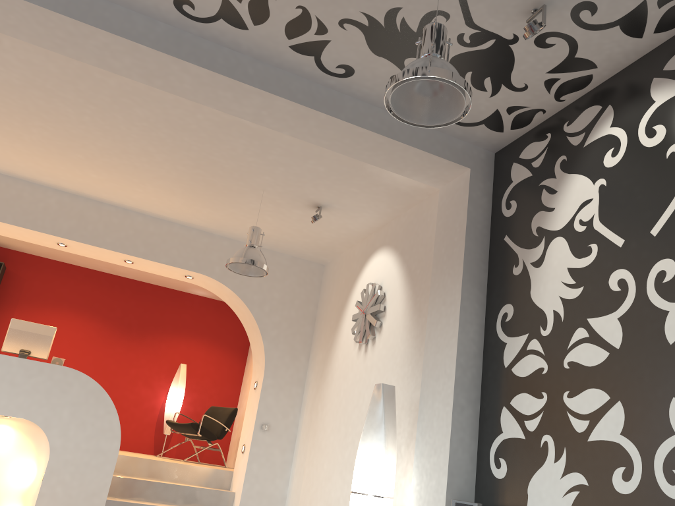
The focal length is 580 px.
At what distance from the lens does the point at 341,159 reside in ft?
15.5

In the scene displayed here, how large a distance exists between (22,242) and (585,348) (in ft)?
25.3

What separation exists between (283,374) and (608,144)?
4446 millimetres

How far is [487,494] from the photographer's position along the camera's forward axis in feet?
11.1

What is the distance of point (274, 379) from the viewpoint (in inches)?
258

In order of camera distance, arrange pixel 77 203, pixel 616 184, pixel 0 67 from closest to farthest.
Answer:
pixel 616 184, pixel 0 67, pixel 77 203

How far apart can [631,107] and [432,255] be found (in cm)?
196

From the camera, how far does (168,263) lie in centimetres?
643

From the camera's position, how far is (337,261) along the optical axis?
6796 millimetres

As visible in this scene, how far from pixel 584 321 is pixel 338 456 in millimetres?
3035

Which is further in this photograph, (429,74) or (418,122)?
(418,122)

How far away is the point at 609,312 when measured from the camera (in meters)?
2.92

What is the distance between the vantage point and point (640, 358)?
8.80ft

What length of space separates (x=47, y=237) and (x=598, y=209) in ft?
17.5

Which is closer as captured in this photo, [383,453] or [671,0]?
[671,0]

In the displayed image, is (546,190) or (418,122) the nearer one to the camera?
(418,122)

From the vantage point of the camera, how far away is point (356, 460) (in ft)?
12.8

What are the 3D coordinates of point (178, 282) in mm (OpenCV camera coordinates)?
(-2430, 460, 8962)

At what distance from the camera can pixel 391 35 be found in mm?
3320

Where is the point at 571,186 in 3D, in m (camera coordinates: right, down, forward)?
(1.37, -0.39, 3.43)

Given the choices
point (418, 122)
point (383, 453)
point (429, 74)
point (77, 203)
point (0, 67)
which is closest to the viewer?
point (429, 74)

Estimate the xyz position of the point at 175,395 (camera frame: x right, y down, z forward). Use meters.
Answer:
(-2.39, 2.11, 8.65)

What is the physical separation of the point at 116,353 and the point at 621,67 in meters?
7.79
